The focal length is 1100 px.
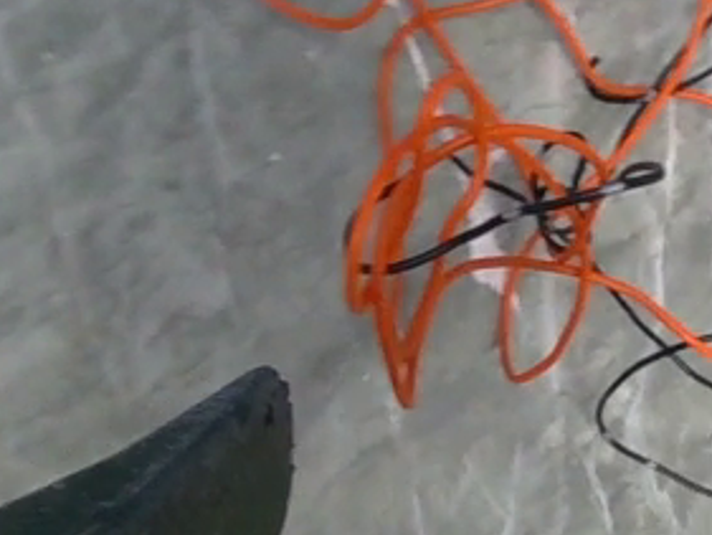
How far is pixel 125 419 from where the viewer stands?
7.84 inches

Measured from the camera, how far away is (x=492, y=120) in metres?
0.218

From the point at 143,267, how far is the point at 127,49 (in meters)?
0.037

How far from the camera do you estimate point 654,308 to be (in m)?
0.237

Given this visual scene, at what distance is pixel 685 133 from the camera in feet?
0.774

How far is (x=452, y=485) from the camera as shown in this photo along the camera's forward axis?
0.224 metres

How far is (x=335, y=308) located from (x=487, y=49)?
0.059 meters

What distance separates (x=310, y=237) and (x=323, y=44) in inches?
1.39

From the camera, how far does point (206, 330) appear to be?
0.665ft

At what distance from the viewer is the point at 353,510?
8.53 inches

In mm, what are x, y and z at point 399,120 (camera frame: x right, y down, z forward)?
(9, -28, 211)

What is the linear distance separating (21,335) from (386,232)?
2.61 inches

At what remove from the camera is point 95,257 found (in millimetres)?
195

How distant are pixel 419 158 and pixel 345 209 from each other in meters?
0.018

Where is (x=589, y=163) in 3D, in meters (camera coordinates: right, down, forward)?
(0.050, -0.022, 0.227)

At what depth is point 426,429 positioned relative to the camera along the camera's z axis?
22.1 cm

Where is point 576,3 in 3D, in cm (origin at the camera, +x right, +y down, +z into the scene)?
(4.6, -5.5, 22.2)

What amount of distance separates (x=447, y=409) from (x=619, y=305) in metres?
0.046
